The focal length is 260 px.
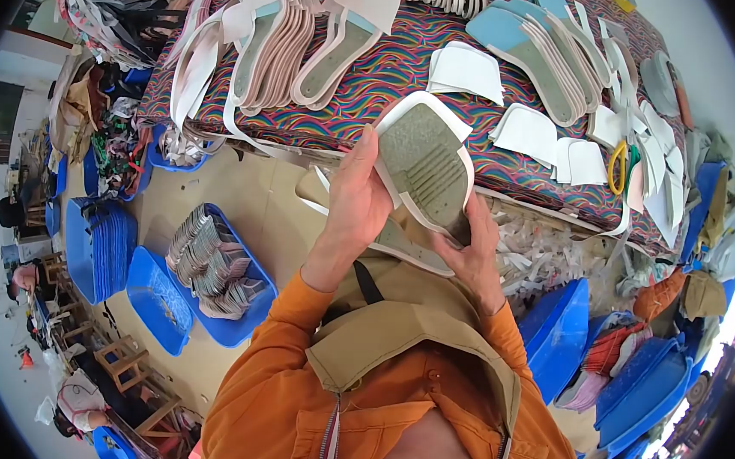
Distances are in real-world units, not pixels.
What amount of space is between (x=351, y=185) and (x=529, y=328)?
0.939 m

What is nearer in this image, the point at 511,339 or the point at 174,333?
the point at 511,339

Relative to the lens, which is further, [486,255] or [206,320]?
[206,320]

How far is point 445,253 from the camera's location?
1.036 ft

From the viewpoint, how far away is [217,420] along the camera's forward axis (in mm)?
143

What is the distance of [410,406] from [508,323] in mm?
269

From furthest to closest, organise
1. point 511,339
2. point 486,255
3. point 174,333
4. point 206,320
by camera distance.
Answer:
point 174,333 → point 206,320 → point 511,339 → point 486,255

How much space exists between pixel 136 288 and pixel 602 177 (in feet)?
7.493

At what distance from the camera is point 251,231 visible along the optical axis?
1203 mm

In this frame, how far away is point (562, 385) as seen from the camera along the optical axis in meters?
0.879

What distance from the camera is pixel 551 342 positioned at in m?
1.039

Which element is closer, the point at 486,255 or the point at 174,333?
the point at 486,255

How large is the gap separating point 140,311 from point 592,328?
276.4 centimetres

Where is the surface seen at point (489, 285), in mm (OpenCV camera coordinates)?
(170, 79, 334)

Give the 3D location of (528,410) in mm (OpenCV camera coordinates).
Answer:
(171, 195, 191)

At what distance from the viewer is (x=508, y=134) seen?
0.344 m

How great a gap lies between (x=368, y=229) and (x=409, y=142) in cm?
9.9

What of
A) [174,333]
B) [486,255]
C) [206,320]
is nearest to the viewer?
[486,255]

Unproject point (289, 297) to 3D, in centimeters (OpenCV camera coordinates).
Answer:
(-10.8, 9.6, 34.8)

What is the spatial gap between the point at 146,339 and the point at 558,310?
2.946m

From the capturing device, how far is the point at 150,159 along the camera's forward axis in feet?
3.459

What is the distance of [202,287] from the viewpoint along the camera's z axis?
3.226 ft

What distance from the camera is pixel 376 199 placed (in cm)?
27.9
